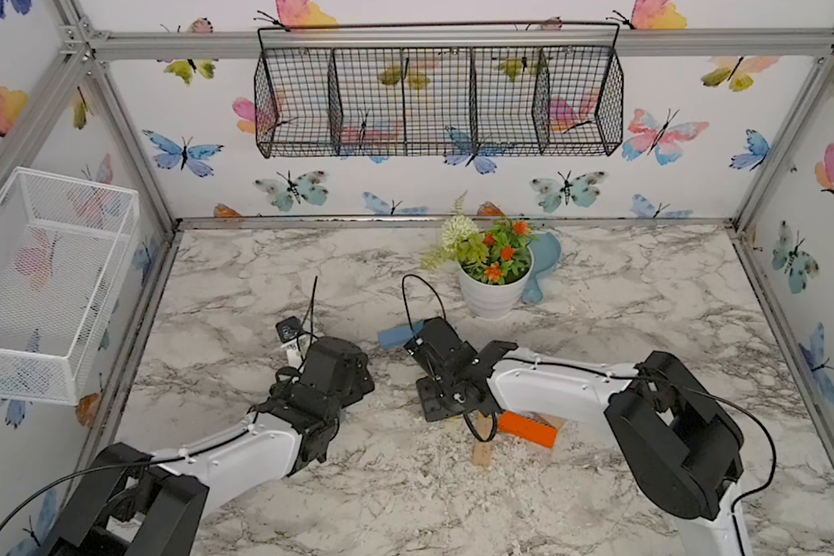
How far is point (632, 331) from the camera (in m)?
1.08
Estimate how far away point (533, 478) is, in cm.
90.6
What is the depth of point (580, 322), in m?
1.09
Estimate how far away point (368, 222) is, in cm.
127.7
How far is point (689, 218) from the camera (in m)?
1.28
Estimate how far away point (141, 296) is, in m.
1.18
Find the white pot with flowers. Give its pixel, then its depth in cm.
(496, 259), 99.1 cm
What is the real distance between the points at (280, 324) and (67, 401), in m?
0.26
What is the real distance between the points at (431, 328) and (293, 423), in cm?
21.8
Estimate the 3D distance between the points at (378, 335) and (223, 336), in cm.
27.5
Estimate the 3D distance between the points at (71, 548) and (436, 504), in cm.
52.5
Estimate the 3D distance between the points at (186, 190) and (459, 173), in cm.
54.3
